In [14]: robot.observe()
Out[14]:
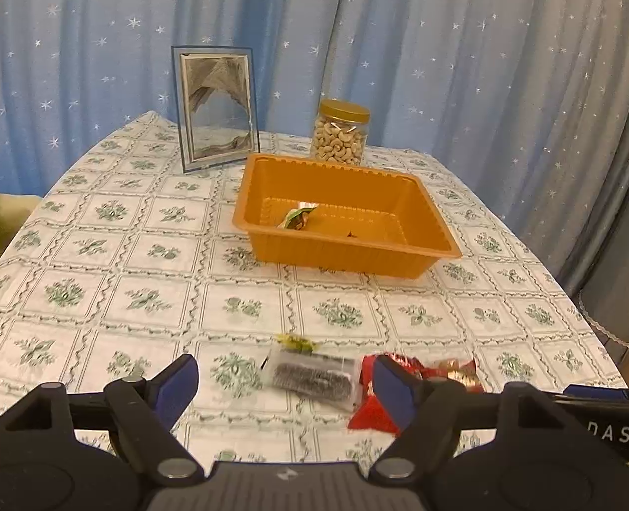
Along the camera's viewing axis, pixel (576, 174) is 113 cm out.
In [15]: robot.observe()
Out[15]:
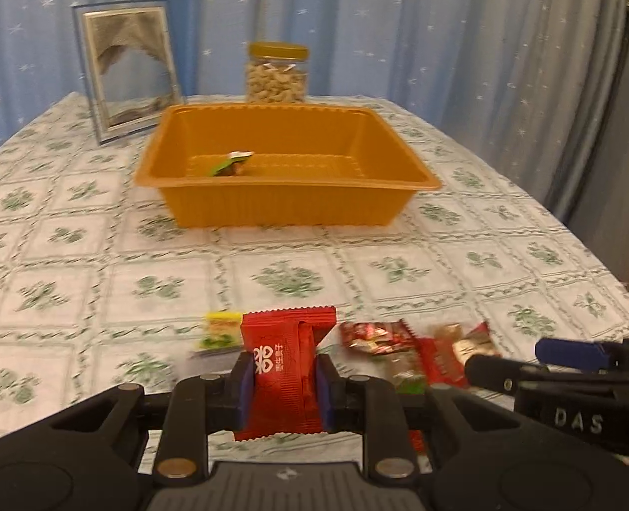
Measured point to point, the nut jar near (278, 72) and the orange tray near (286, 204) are 29 cm apart.
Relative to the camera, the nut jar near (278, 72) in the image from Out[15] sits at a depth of 50 cm.
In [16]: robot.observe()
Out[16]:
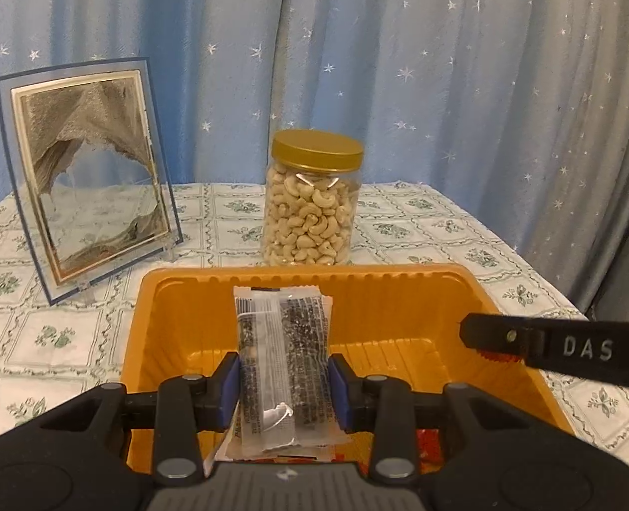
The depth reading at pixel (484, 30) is 65 cm.
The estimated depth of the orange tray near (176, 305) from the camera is 26 cm.
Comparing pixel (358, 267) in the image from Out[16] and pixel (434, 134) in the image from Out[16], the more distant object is pixel (434, 134) in the image from Out[16].
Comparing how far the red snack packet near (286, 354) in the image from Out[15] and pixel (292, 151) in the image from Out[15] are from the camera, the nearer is the red snack packet near (286, 354) in the image from Out[15].
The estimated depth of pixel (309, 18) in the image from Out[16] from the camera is 51 cm.
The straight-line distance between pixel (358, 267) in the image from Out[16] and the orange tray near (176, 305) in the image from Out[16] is 14 cm.
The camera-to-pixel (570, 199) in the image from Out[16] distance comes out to 100 cm.
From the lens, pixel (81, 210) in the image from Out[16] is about 30 cm away.
